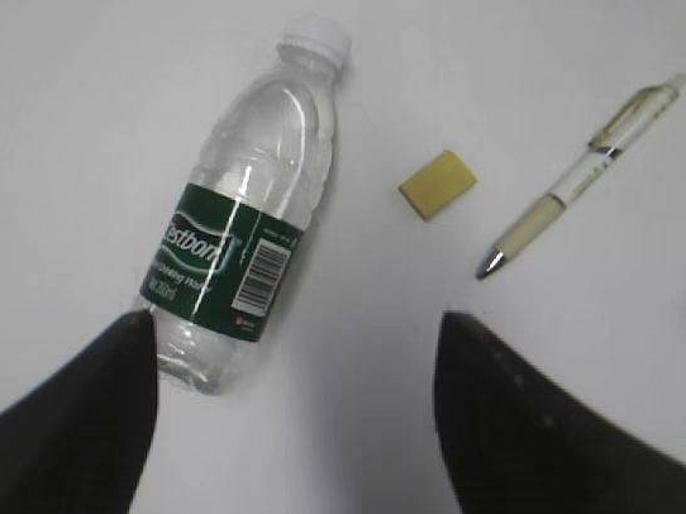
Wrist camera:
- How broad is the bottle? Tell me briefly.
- The estimated width of the bottle is 5.7 cm.
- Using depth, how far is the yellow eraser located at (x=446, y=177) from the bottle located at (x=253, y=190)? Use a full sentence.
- The 3D distance between the yellow eraser located at (x=446, y=177) and the bottle located at (x=253, y=190) comes to 10.1 cm.
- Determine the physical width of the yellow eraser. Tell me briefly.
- In reality, the yellow eraser is 2.1 cm wide.
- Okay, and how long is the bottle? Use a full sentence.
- Measured along its longest side, the bottle is about 17.7 cm.
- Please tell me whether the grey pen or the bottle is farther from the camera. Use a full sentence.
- Of the pair the grey pen and the bottle, the one farther out is the grey pen.
